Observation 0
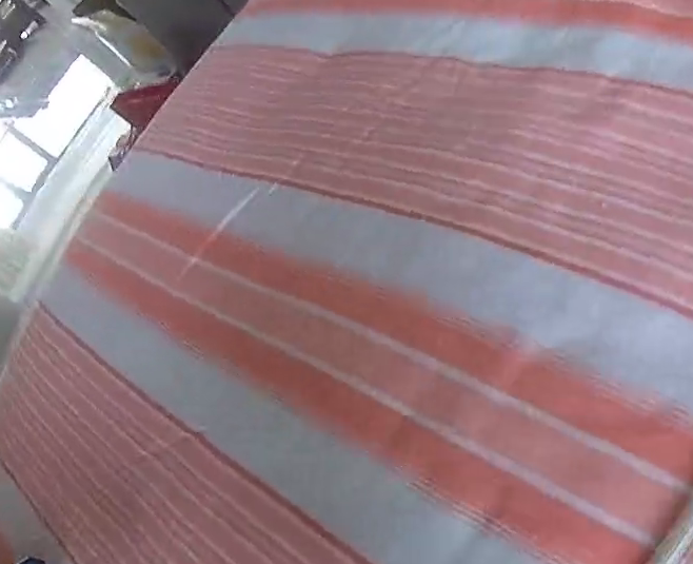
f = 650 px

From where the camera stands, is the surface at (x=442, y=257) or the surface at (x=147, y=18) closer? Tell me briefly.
The surface at (x=442, y=257), by the look of it.
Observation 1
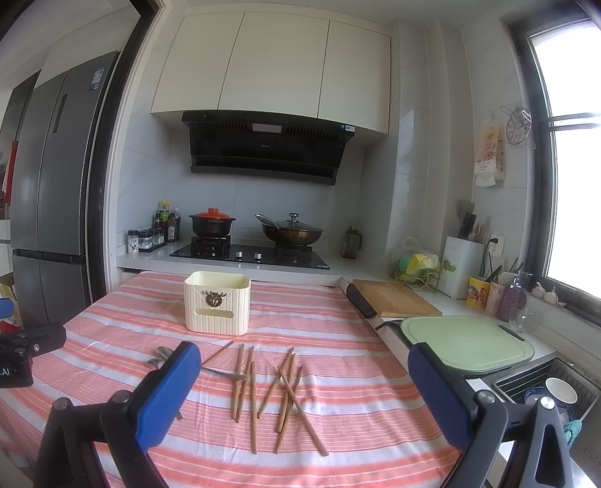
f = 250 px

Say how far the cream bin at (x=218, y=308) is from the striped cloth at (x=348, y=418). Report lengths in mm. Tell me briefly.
Best guess: 380 mm.
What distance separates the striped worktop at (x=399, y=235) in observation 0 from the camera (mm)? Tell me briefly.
237 mm.
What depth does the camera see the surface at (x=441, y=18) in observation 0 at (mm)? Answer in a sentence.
That's 297 mm.
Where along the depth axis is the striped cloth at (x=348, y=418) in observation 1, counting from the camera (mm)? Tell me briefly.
Roughly 337 mm.
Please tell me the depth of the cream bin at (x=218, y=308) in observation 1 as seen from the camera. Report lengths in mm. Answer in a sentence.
I'd estimate 562 mm.
